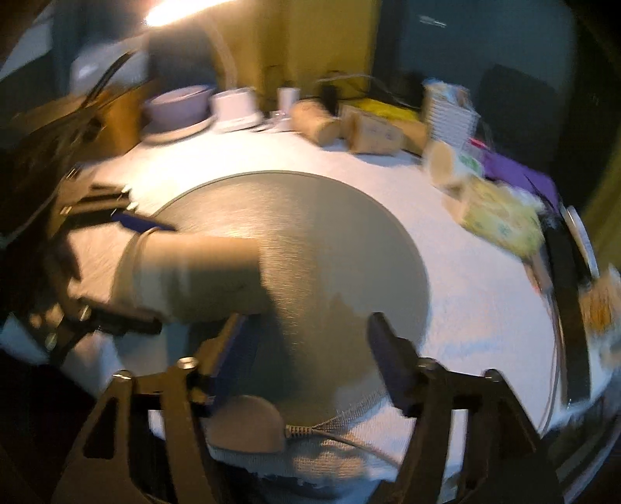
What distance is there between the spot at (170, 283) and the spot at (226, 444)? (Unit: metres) 0.104 m.
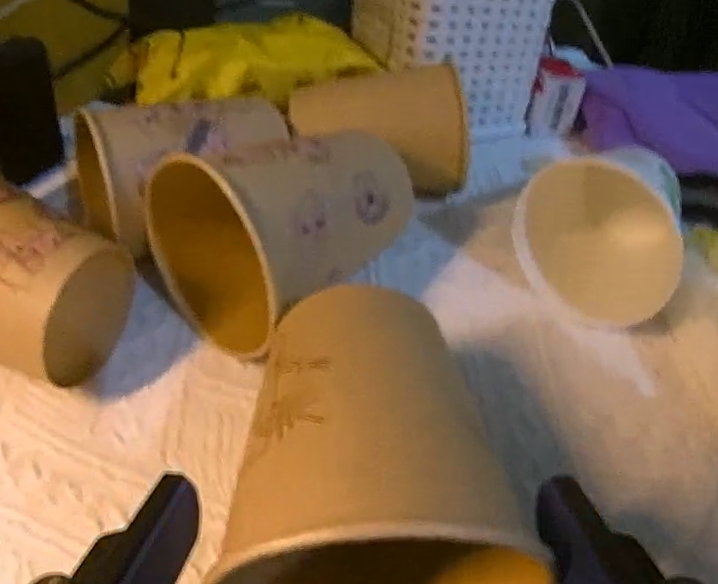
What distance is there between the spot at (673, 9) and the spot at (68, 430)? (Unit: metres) 0.956 m.
